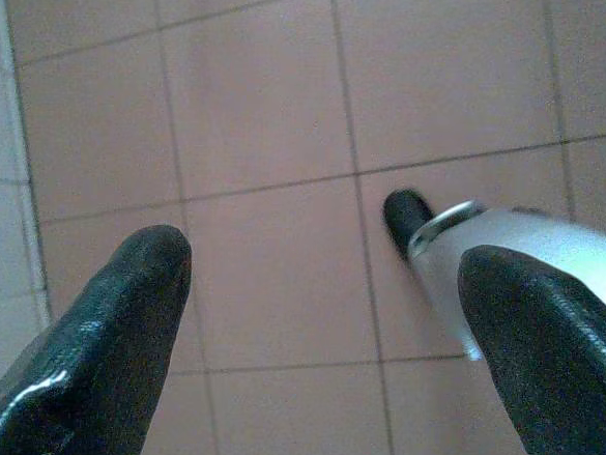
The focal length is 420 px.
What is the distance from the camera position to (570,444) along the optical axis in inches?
2.57

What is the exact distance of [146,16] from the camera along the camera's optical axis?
70.9 centimetres

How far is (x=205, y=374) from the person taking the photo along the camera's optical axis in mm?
722

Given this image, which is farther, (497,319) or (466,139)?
(466,139)

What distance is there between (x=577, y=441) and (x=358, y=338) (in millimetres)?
618

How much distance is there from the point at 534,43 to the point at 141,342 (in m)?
0.68

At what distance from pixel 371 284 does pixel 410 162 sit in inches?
7.69

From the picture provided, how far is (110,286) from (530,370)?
74 mm

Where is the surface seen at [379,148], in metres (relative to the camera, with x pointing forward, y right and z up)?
(0.640, 0.116, 0.119)

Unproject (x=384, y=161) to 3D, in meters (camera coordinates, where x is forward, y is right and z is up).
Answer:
(0.640, 0.123, 0.100)

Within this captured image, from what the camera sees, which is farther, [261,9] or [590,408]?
[261,9]

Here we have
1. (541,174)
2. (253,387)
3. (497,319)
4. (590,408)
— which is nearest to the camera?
(590,408)

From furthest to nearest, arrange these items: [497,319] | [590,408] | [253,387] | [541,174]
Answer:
[253,387] > [541,174] > [497,319] > [590,408]

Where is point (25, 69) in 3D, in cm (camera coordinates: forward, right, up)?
(76.8, -51.1, 29.0)

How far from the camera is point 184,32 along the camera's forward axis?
2.284ft

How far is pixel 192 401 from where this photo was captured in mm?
730

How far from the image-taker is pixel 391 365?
0.66m

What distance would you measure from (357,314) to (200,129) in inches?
15.59

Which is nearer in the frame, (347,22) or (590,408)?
(590,408)

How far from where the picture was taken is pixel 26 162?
75.7cm

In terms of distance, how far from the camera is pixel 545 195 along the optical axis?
59.7cm

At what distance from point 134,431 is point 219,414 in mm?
720

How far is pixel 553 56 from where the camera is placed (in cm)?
58.4
